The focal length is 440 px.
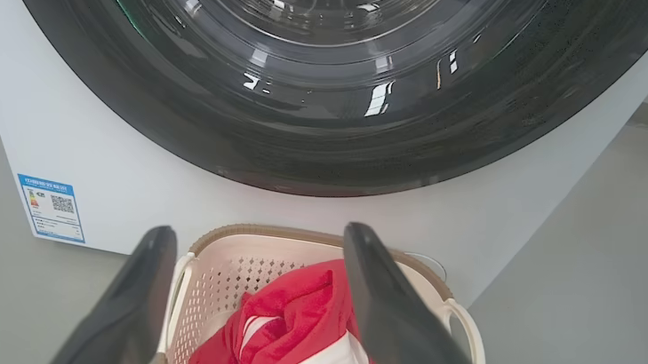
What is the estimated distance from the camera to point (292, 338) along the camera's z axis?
42.8cm

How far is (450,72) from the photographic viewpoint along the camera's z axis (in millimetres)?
405

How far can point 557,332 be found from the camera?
73.9cm

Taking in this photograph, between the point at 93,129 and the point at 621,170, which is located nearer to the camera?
the point at 93,129

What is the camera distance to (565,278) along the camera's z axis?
84.2 cm

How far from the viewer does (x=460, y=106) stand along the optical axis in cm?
40.5

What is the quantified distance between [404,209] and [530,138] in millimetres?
158

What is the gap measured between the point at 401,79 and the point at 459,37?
0.06 meters

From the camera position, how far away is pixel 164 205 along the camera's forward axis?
49.7 centimetres

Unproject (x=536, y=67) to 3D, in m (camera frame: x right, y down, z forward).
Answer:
(0.171, -0.093, 0.379)

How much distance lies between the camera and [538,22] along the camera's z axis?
0.37 meters

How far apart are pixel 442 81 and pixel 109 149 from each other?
341mm

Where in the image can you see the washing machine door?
(152, 80)

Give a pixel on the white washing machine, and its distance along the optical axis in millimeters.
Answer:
(34, 112), 409 millimeters

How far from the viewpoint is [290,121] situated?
1.358 ft

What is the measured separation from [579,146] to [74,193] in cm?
53.6

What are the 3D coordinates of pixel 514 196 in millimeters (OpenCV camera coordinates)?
(195, 16, 478)

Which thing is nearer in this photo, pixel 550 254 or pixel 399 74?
pixel 399 74

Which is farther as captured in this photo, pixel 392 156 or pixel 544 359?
pixel 544 359
